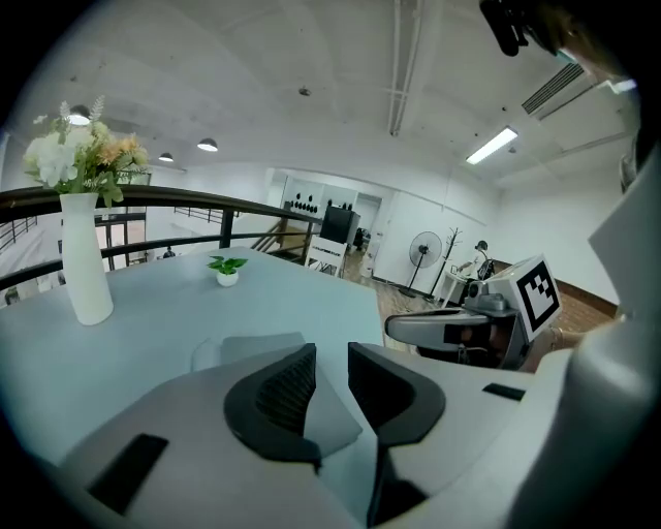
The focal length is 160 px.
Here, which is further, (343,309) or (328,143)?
(328,143)

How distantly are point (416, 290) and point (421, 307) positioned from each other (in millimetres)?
687

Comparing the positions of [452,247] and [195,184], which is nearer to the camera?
[452,247]

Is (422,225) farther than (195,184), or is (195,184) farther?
(195,184)

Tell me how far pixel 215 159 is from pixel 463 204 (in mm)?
7071

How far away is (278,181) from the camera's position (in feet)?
16.39

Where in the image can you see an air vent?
(558, 89)

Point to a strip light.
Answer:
[490, 146]

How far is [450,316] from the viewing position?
13.5cm

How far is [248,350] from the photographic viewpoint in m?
0.23

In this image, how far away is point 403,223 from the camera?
128.12 inches

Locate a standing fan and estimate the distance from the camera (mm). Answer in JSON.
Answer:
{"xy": [423, 252], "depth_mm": 3064}

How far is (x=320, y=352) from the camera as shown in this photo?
11.54 inches

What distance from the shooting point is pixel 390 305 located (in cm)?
249.8

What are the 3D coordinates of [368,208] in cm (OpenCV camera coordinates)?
(128.6, -200.8, 508.0)

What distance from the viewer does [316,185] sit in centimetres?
526.6

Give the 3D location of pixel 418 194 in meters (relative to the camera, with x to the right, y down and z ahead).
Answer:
(1.952, -1.598, 3.017)

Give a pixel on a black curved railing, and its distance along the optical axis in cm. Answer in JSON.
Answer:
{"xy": [206, 196], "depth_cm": 60.9}

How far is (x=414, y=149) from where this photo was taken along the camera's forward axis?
280.1cm

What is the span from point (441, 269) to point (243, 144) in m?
6.20

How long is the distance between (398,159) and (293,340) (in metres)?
4.01
